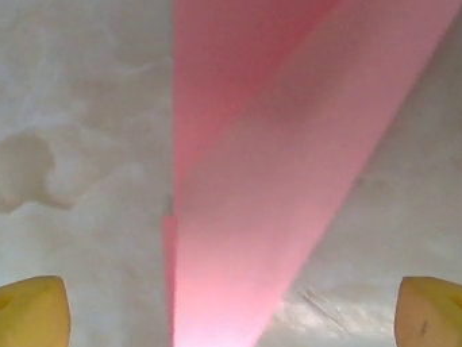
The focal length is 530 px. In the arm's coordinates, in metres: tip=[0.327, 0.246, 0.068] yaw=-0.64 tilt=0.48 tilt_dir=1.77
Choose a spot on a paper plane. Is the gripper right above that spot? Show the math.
Paper plane: at (257, 112)
Where the gripper would land: (305, 206)
Error right in the picture ≈ -0.013 m
Error up in the picture ≈ 0.025 m
Picture right, in the arm's axes = (cos(yaw), sin(yaw)) = (cos(-0.64), sin(-0.64)) = (0.802, -0.597)
Picture up, in the arm's axes = (-sin(yaw), cos(yaw)) = (0.597, 0.802)
Move = error right × picture right + error up × picture up = -0.013 × (0.802, -0.597) + 0.025 × (0.597, 0.802) = (0.004, 0.028) m
Goal = tip + move = (0.327, 0.246) + (0.004, 0.028) = (0.331, 0.274) m
Distance to move = √(0.004² + 0.028²) = 0.028 m
Lined up (within 0.02 m)? 0.028 ≥ 0.02, so no
